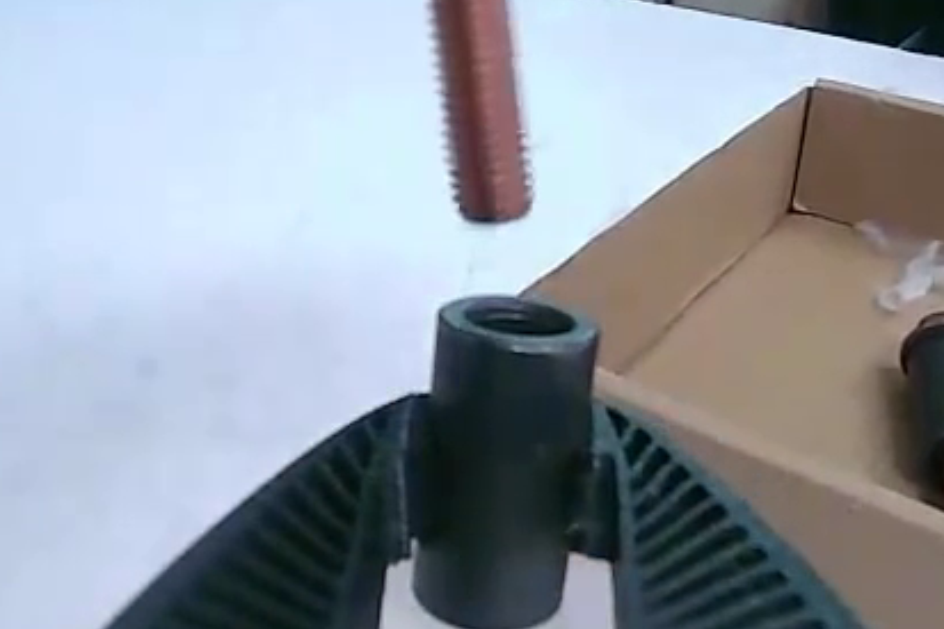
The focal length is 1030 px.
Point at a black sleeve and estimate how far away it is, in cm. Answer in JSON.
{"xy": [508, 449], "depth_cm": 11.6}
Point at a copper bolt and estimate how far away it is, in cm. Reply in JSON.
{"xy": [465, 3], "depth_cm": 10.4}
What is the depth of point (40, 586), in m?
0.193
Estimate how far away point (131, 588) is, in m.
0.193
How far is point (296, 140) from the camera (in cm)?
37.4
